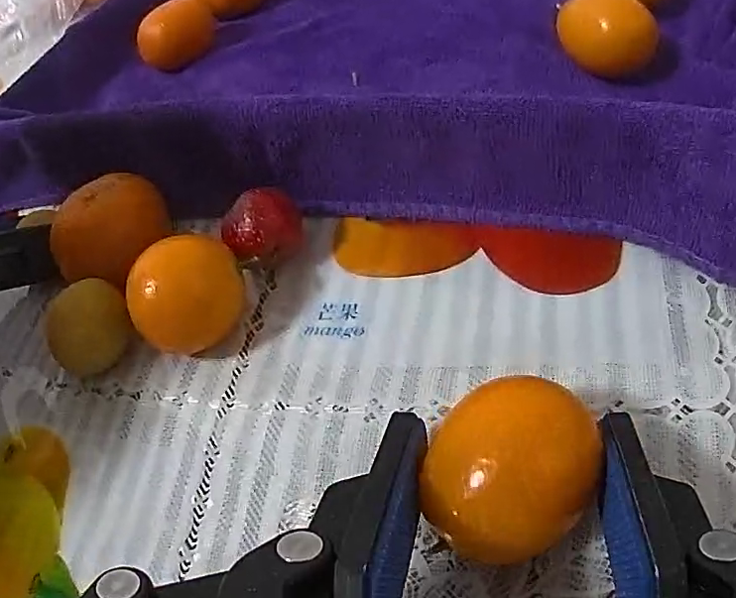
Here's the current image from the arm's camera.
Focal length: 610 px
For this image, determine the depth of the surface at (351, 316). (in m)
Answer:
0.161 m.
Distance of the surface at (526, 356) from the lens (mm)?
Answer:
139 mm.
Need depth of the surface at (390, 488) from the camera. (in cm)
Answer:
9.3 cm.
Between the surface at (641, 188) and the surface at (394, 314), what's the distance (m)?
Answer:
0.070 m.
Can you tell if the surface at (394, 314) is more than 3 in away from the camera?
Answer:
Yep.
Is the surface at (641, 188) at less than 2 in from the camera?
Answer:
Nope.
